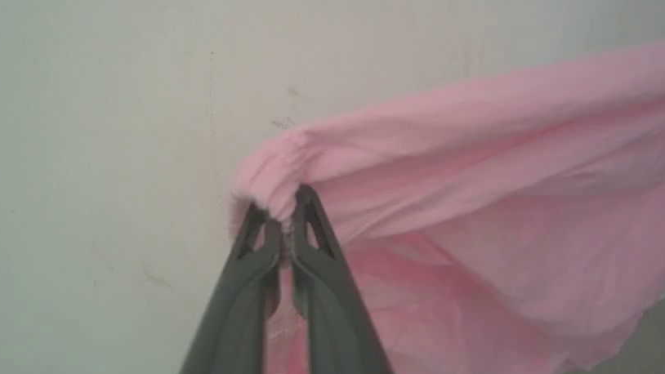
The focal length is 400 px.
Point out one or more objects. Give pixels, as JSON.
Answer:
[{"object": "garment", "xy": [514, 183]}]

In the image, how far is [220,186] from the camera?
278 millimetres

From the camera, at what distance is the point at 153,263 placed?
0.283 m

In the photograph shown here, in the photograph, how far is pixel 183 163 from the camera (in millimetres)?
259

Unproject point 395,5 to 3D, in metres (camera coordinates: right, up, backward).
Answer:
(0.044, 0.125, -0.273)

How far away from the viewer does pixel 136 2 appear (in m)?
0.208

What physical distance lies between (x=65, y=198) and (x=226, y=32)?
0.142 m

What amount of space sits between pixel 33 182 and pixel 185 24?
0.130m

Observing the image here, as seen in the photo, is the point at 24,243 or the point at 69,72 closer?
the point at 69,72

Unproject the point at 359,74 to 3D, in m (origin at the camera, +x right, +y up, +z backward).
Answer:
(0.019, 0.079, -0.284)

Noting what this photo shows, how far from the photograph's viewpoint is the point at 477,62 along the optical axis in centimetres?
32.2

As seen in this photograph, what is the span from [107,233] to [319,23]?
0.196 metres

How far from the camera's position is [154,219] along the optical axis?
10.57 inches

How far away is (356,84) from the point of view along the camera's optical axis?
0.286 meters

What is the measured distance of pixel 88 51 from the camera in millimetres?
209

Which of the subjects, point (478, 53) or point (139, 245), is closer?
point (139, 245)

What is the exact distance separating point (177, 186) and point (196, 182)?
12 mm

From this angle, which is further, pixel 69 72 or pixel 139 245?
pixel 139 245
